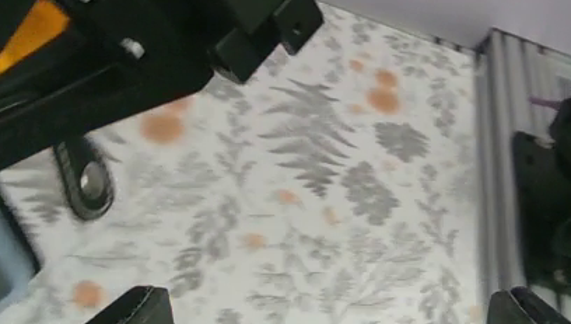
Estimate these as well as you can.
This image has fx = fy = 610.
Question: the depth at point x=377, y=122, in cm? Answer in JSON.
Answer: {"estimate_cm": 65.1}

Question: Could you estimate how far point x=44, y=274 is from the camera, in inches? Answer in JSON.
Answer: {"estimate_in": 17.9}

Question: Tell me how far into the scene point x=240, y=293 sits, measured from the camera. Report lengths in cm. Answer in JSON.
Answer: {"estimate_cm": 48.3}

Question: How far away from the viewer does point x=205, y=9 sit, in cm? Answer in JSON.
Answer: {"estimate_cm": 15.3}

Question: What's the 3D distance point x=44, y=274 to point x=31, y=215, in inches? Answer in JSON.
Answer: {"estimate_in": 2.1}

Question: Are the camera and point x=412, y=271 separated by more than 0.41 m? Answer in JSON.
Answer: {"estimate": true}

